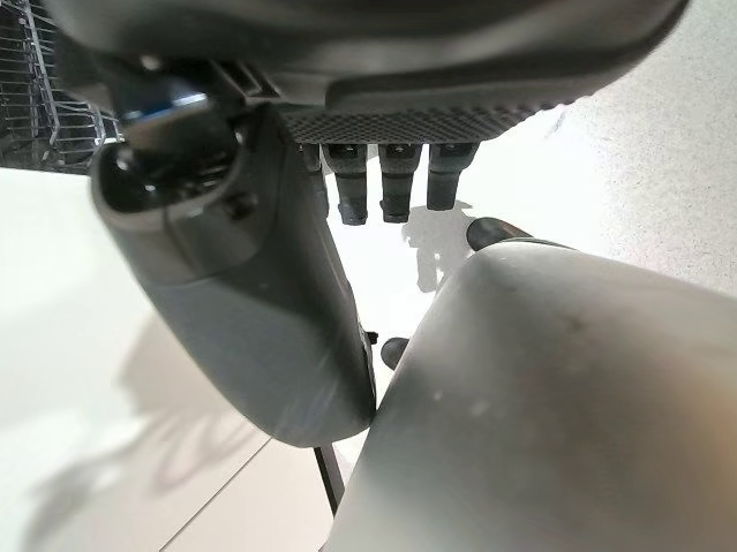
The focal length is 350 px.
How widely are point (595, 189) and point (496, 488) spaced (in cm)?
67.7

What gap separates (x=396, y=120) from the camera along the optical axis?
0.252 feet

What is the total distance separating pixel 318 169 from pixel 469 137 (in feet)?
0.258

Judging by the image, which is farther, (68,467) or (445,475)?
(68,467)

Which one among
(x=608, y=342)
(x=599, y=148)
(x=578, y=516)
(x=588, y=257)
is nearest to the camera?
(x=578, y=516)

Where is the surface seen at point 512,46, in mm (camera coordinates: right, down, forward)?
(20, -32, 50)

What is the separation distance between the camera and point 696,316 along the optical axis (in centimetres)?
7.2

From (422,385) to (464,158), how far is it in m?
0.103

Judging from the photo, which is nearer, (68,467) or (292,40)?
(292,40)

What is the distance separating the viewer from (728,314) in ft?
0.246

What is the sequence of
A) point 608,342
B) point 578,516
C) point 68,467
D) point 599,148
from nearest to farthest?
point 578,516 < point 608,342 < point 68,467 < point 599,148

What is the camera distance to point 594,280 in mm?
88

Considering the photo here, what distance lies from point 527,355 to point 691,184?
0.717 m

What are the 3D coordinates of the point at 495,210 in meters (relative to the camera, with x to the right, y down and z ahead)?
(0.226, -0.117, 0.626)

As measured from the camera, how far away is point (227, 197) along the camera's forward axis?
0.155 feet

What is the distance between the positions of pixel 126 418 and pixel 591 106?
2.631ft

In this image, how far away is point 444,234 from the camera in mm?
635

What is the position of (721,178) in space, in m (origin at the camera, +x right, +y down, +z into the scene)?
(0.562, -0.156, 0.555)

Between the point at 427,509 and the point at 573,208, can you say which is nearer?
the point at 427,509

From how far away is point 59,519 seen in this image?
0.300m

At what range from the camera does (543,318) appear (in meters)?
0.077

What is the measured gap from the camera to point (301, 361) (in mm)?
65

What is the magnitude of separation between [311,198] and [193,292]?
0.080ft
